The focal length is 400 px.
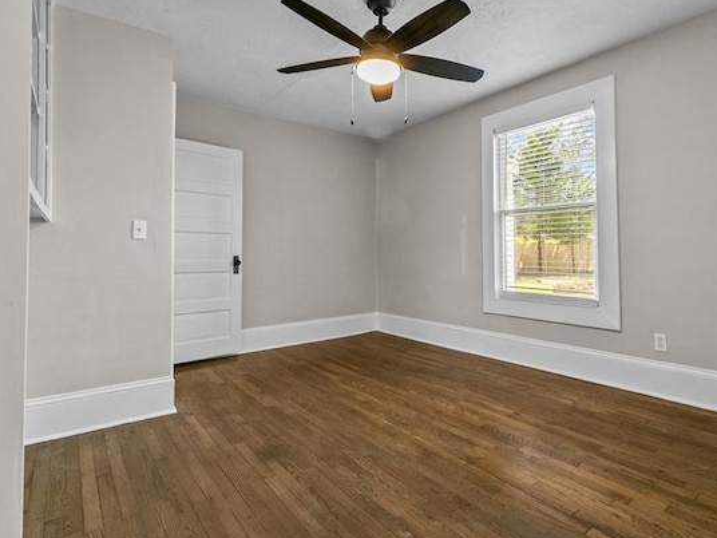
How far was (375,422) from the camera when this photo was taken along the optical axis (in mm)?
2547

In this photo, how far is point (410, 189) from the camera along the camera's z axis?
16.8 ft

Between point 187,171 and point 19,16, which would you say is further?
point 187,171

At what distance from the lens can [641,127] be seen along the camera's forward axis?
9.66 ft

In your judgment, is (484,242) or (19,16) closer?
(19,16)

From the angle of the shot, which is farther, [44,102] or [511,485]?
[44,102]

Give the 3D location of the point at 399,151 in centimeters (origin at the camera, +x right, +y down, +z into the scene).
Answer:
(56, -155, 527)

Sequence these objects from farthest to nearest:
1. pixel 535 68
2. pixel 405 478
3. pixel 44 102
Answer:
pixel 535 68 > pixel 44 102 > pixel 405 478

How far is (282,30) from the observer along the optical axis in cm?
291

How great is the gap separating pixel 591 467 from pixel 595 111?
9.01ft

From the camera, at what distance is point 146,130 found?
2.85m

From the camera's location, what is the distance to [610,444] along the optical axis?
214cm

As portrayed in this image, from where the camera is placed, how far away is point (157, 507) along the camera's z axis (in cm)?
176

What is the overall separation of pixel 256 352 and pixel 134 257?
1.98m

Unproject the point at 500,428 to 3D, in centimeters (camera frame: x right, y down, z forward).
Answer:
(88, 98, 240)

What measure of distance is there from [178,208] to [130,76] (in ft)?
4.79

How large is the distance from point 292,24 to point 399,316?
11.5 ft

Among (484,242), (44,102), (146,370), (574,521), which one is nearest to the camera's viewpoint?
(574,521)

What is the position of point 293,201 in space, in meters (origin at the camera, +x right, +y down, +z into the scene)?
(-0.77, -0.82, 4.93)

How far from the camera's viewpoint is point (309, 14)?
2160mm

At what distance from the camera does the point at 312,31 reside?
2911 millimetres

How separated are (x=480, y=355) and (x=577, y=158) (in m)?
2.10

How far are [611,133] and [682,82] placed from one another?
1.73 feet
